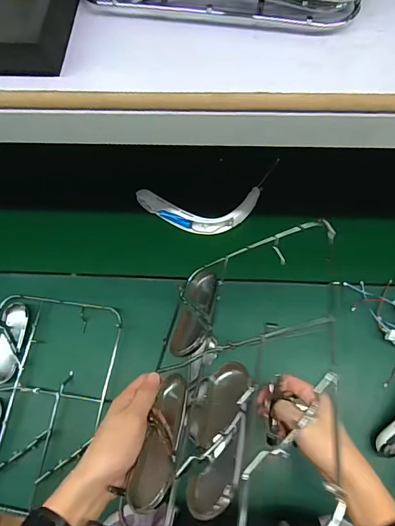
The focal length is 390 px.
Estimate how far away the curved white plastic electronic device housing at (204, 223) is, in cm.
74.5
